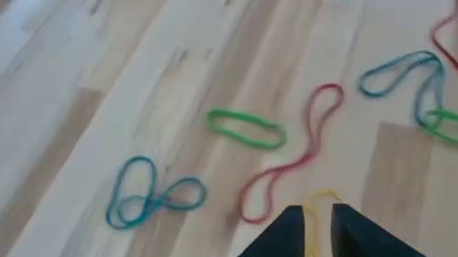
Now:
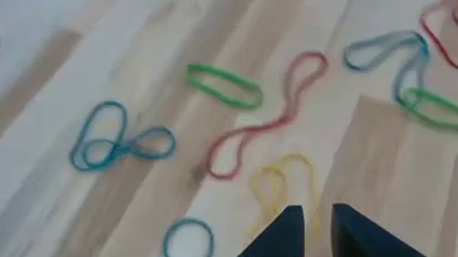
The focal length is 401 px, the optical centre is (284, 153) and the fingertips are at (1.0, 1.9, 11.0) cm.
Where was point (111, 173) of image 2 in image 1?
[147, 229]
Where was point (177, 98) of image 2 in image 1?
[201, 146]
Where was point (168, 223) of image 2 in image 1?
out of view
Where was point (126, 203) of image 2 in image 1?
out of view
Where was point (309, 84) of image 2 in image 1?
[328, 117]
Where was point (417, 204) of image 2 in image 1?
[454, 228]
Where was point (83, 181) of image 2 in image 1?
[121, 239]
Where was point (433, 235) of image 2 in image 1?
out of view
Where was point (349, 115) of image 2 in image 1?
[372, 144]
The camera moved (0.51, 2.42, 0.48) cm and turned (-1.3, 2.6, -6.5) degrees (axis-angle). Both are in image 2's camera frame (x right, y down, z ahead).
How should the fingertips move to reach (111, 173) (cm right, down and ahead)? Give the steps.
Match in image 1: (147, 229)
Lens distortion: small
With the camera's turn undone = (147, 229) rotated by (1.3, -2.6, 6.5) degrees = (120, 204)
Disparity in y = 204 - 173 = 31 px
Pixels from centre = 204 - 153 = 51 px
Depth = (focal length × move down - pixels from centre × move ahead) / disparity = (401 × 2.42 - 51 × 0.48) / 31 = (970.42 - 24.48) / 31 = 945.94 / 31 = 30.5 cm
Right of the camera = (x - centre x) × depth / focal length = (111 - 284) × 30.5 / 401 = -13.2 cm
Down from the camera = (y - centre y) × depth / focal length = (173 - 153) × 30.5 / 401 = 1.5 cm
From the fingertips = (right, down, depth) - fingertips = (-13.2, 1.5, 30.5) - (1.0, 1.9, 11.0) = (-14.2, -0.4, 19.5) cm
Between the fingers? no
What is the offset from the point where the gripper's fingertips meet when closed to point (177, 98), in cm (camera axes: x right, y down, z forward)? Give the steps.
Match in image 1: (201, 146)
Lens distortion: small
With the camera's turn undone = (201, 146) rotated by (1.3, -2.6, 6.5) degrees = (184, 126)
Disparity in y = 126 - 98 = 28 px
Pixels from centre = 126 - 153 = -27 px
Depth = (focal length × move down - pixels from centre × move ahead) / disparity = (401 × 2.42 - (-27) × 0.48) / 28 = (970.42 - (-12.96)) / 28 = 983.38 / 28 = 35.1 cm
Right of the camera = (x - centre x) × depth / focal length = (177 - 284) × 35.1 / 401 = -9.4 cm
Down from the camera = (y - centre y) × depth / focal length = (98 - 153) × 35.1 / 401 = -4.8 cm
From the fingertips = (right, down, depth) - fingertips = (-9.4, -4.8, 35.1) - (1.0, 1.9, 11.0) = (-10.4, -6.7, 24.1) cm
Between the fingers? no
